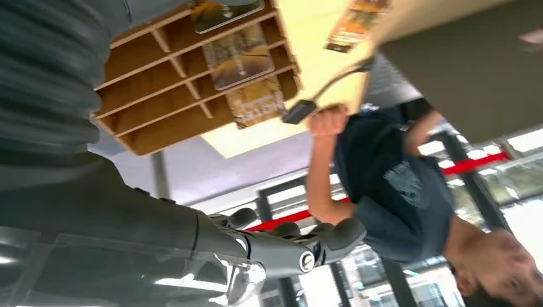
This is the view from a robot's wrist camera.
[request] Who is nearer to the camera, the spot at pixel (150, 147) or the spot at pixel (221, 47)?
[reply] spot at pixel (221, 47)
[request] Let me check the distance from the spot at pixel (263, 62) to the spot at pixel (251, 48). Answer in cm. Digits only.
[reply] 1.8
[request] How far does the spot at pixel (119, 61) lie from the point of view of this shot (cm)? Digits only.
[reply] 25.4
[request] distance from camera to the spot at pixel (263, 62) (cm)? Digits only.
[reply] 24.6
